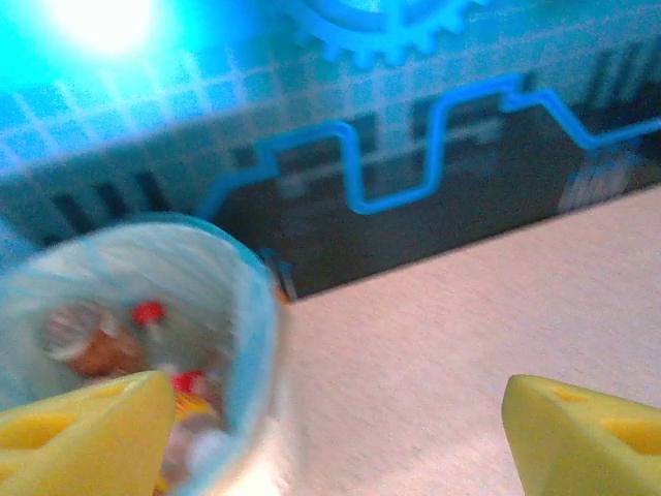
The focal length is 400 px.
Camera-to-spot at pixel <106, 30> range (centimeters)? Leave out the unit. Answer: 33.5
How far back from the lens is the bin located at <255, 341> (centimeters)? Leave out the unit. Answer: 26.6
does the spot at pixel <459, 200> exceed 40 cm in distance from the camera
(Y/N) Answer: Y
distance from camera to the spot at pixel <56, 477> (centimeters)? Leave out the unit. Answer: 5.7
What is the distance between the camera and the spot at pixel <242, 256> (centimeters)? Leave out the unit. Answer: 30.9
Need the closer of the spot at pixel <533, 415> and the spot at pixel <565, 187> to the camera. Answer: spot at pixel <533, 415>
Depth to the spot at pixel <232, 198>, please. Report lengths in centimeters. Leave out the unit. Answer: 48.9
